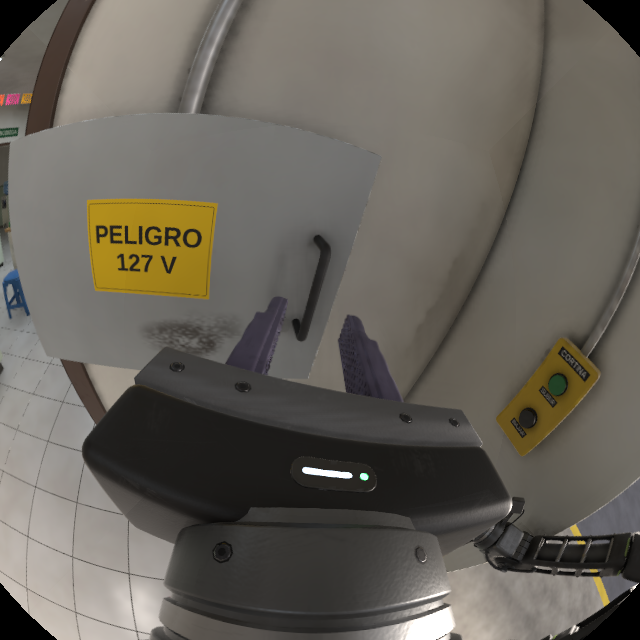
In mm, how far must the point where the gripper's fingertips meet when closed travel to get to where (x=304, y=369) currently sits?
169

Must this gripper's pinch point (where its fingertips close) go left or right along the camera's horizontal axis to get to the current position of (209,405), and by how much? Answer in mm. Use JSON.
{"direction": "left", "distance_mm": 23}

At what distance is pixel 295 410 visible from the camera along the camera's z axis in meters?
0.06

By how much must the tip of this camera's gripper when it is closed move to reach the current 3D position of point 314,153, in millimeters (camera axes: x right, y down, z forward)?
(0, -148, 1)

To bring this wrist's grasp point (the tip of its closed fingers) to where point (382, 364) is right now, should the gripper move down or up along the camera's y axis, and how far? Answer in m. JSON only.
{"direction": "down", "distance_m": 0.022}

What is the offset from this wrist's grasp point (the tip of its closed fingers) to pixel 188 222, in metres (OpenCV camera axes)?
(-0.115, -0.089, 0.007)

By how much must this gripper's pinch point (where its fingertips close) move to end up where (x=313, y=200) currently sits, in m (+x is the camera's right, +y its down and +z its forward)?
(-0.001, -0.111, 0.028)

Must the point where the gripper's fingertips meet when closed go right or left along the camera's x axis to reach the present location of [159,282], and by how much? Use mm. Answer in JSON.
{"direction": "left", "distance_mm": 159}

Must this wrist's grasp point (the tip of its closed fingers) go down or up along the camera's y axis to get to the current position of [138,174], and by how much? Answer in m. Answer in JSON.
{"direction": "up", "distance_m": 0.129}

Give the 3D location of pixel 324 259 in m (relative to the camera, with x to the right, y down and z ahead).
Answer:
(0.004, -0.052, 0.211)

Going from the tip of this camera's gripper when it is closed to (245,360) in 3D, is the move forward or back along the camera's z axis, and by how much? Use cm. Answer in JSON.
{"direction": "back", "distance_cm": 9.1}

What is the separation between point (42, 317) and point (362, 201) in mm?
422

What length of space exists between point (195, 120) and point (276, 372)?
30.6 centimetres

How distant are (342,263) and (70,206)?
0.30 meters

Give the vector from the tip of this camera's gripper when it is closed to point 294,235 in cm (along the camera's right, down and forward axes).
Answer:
(-2.0, -8.2, 4.4)

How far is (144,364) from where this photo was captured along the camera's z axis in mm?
266

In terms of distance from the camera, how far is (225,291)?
0.24 meters

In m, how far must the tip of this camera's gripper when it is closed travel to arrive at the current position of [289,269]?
0.09

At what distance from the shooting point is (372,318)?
47.6 centimetres

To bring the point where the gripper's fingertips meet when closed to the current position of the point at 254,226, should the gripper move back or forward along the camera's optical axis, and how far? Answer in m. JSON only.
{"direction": "forward", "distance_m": 0.028}
